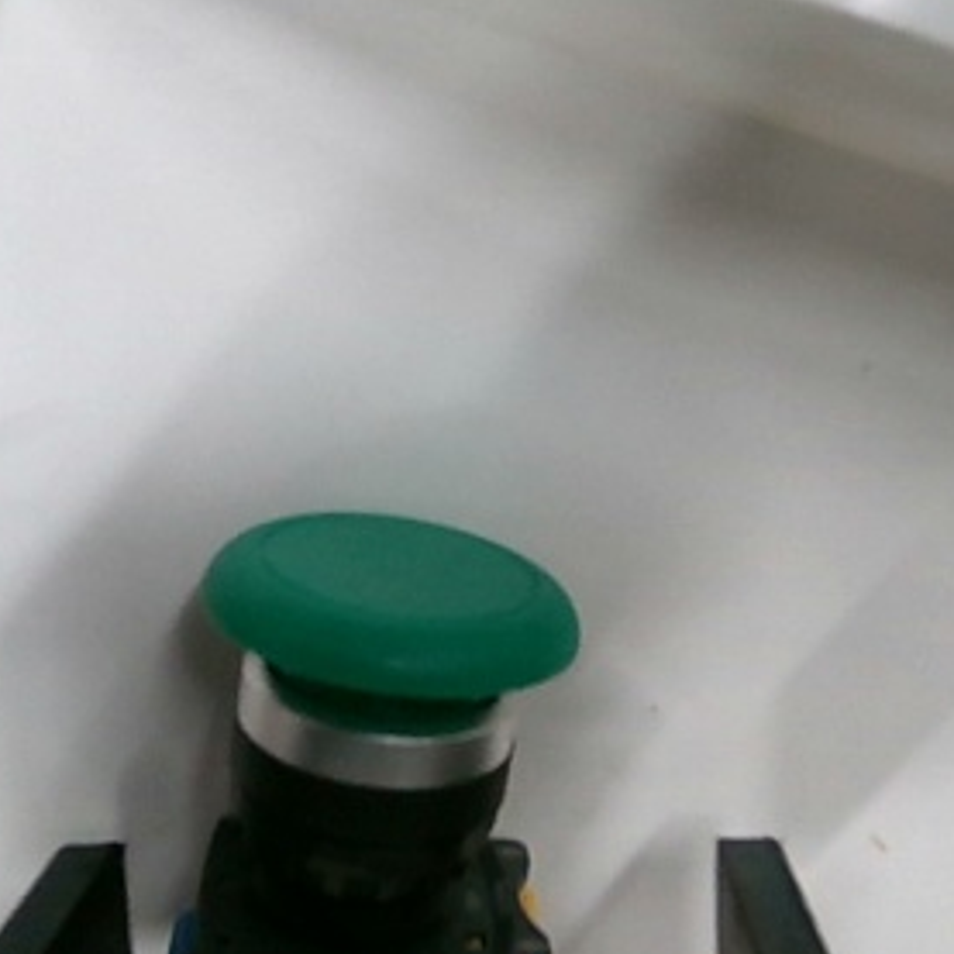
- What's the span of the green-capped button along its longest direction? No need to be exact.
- 42 mm
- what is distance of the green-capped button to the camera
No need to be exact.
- 145 mm
